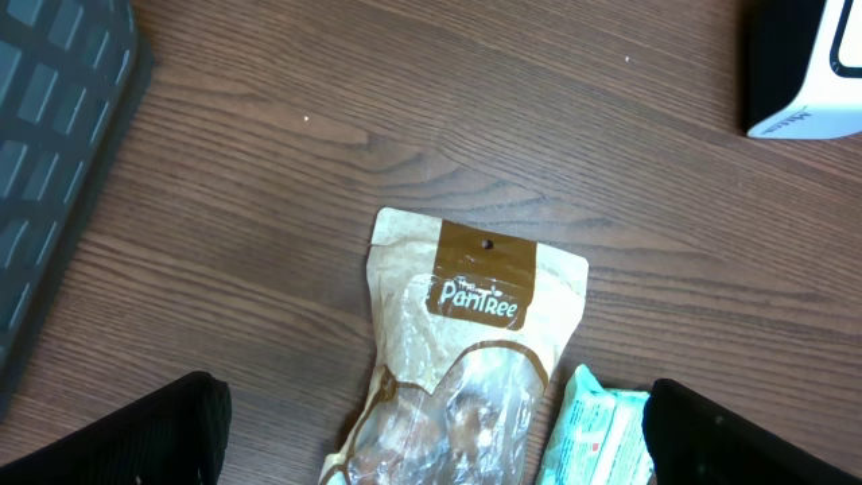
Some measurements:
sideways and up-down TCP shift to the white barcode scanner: Right: 9 inches / up: 3 inches.
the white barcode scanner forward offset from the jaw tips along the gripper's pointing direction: 9 inches.
